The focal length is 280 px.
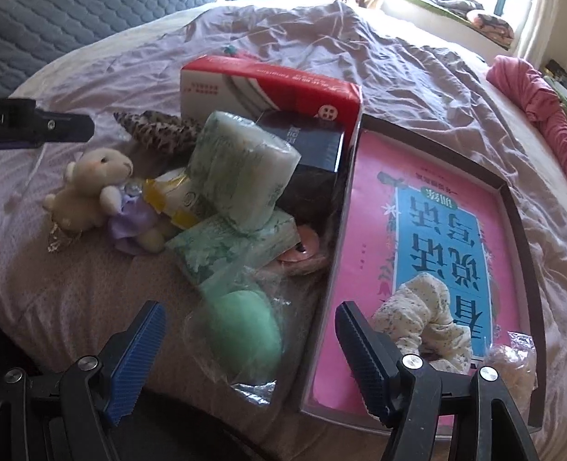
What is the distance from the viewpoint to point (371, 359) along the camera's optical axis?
0.08 metres

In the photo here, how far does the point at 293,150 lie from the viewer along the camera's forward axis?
161mm

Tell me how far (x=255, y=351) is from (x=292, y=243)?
0.08 metres

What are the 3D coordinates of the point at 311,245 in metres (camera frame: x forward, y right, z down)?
(0.207, 0.020, 0.011)

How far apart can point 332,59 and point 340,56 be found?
1.14 inches

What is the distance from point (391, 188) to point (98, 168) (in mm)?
263

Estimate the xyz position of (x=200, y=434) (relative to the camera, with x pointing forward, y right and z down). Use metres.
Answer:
(0.143, -0.050, 0.132)

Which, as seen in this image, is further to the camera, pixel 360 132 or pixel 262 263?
pixel 360 132

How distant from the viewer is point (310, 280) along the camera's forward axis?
20.1cm

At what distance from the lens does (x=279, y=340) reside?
0.15 meters

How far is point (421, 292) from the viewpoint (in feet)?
0.59

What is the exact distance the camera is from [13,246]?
168 millimetres

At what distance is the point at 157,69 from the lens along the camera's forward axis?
382 millimetres

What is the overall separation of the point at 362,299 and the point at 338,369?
55mm

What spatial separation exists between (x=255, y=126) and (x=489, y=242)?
274mm

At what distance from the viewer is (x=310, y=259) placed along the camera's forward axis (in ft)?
0.65

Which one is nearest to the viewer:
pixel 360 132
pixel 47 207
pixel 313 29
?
pixel 47 207

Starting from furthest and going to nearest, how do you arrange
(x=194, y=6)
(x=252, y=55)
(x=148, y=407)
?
(x=194, y=6) → (x=252, y=55) → (x=148, y=407)

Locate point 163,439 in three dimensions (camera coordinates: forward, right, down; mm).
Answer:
(121, -66, 123)

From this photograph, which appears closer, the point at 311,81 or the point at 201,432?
the point at 201,432

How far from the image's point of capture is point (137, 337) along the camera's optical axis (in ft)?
0.27

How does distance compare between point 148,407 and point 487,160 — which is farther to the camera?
point 487,160

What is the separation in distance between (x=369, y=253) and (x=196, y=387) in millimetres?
161
